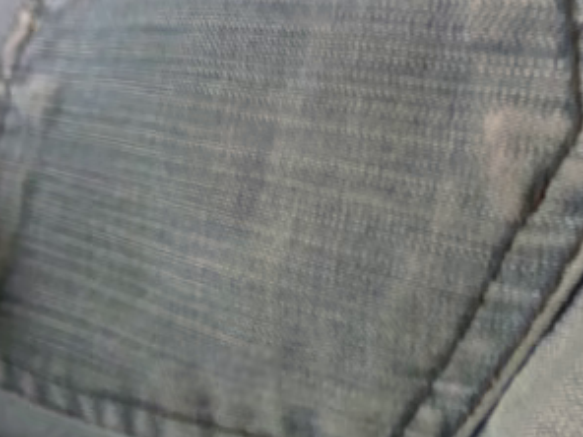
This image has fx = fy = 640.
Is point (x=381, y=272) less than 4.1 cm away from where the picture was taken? Nope.
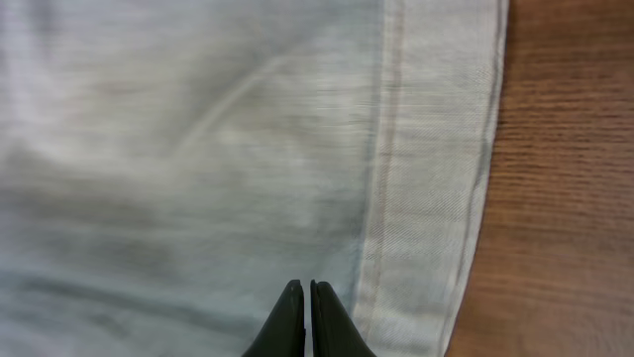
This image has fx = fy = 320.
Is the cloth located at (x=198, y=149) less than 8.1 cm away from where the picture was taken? Nope.
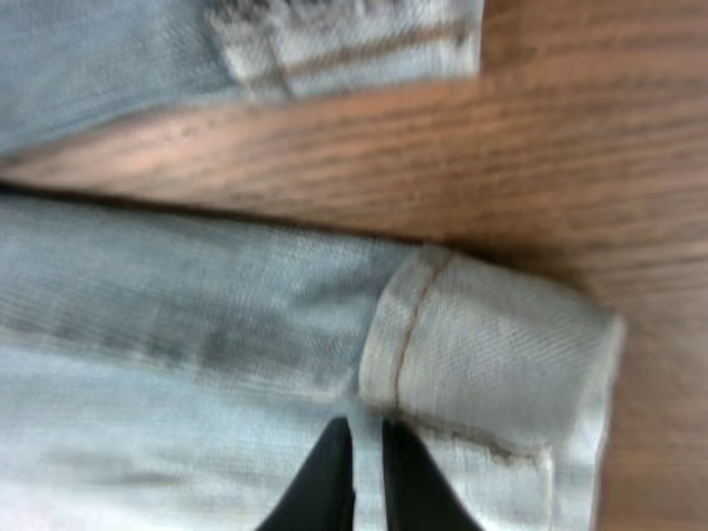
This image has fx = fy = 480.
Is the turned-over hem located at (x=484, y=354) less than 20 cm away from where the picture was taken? Yep.
